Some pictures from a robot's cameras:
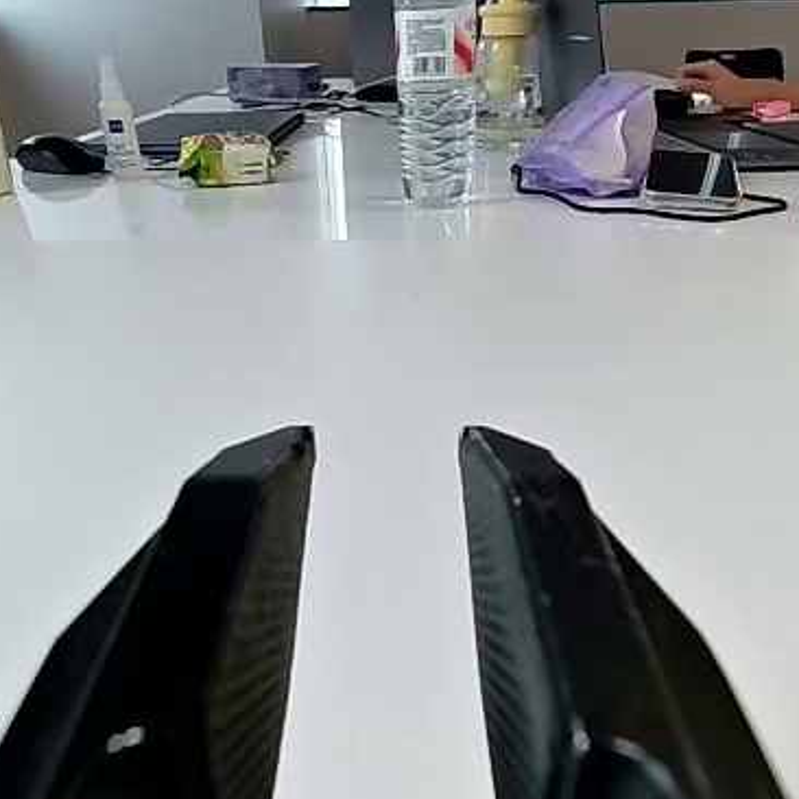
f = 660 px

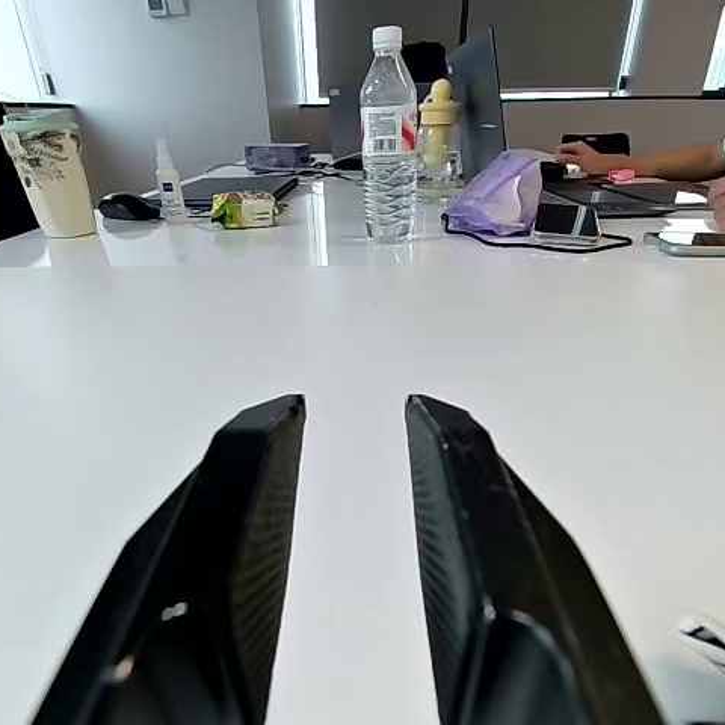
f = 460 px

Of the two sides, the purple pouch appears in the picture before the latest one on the right.
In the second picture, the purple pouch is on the right.
